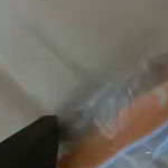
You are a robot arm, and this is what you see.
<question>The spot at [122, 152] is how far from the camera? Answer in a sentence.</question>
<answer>The spot at [122, 152] sits 0.11 m from the camera.</answer>
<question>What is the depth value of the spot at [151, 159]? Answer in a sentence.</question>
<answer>The z-distance from the camera to the spot at [151, 159] is 0.11 m.</answer>
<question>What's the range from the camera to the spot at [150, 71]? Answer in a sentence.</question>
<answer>The distance between the lens and the spot at [150, 71] is 0.10 m.</answer>
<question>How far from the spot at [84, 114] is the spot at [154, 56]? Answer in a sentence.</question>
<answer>The straight-line distance between the spot at [154, 56] and the spot at [84, 114] is 0.03 m.</answer>
